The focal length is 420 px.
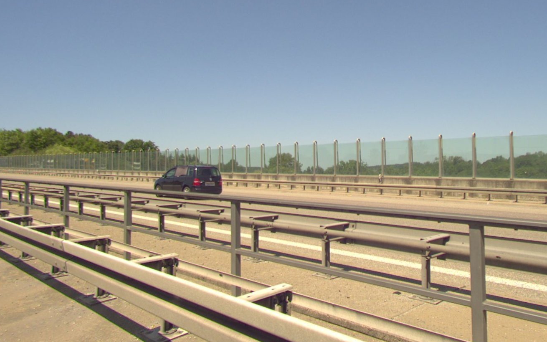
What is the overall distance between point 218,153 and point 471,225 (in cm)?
3059

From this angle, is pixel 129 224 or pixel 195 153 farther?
pixel 195 153

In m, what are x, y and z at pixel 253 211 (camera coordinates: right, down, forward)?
(-0.65, 1.37, 14.60)

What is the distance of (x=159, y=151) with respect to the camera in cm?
4901

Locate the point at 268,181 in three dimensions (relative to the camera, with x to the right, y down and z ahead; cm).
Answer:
(-35, 74, 3286)

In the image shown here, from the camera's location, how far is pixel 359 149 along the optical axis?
92.9ft

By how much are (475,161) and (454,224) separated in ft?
41.5

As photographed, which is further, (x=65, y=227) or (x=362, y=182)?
(x=362, y=182)

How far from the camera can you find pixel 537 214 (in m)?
14.4

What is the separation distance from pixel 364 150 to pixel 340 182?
2.89 m

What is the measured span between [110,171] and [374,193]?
4195 cm

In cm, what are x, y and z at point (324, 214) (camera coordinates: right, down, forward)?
(174, 141, 1399)

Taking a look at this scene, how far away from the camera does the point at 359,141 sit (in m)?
28.3

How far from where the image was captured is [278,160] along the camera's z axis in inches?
1338

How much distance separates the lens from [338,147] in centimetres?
2975

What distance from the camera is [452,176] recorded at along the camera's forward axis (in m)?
23.1

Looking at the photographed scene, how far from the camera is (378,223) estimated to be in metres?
11.4

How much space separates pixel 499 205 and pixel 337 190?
11.9 metres

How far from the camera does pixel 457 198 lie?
872 inches

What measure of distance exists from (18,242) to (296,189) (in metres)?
24.8

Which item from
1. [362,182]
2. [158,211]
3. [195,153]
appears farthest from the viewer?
[195,153]

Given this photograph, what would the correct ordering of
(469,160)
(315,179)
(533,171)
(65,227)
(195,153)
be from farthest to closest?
(195,153) → (315,179) → (469,160) → (533,171) → (65,227)

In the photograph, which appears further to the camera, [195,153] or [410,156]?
[195,153]
